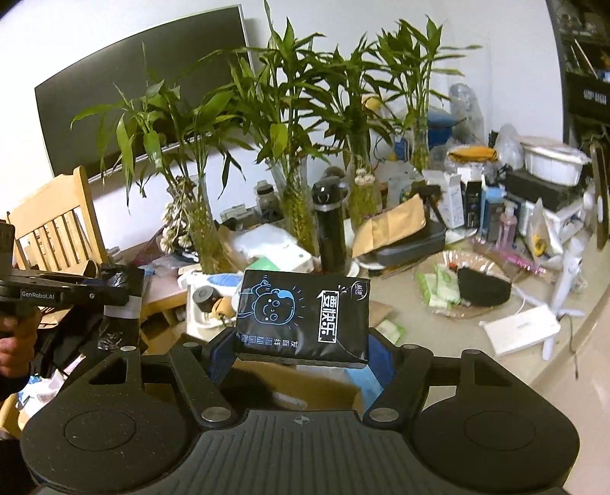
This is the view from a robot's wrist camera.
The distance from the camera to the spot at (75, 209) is 26 inches.
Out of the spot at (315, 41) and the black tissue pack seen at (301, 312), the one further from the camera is the spot at (315, 41).
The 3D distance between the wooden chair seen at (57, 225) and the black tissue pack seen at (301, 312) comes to 37 inches.
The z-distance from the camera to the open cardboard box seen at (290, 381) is 12 inches.
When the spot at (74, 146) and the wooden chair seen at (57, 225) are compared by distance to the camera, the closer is the wooden chair seen at (57, 225).
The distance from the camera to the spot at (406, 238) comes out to 26 inches.
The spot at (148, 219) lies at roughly 46 inches from the camera.
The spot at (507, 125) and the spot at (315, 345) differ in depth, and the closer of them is the spot at (315, 345).
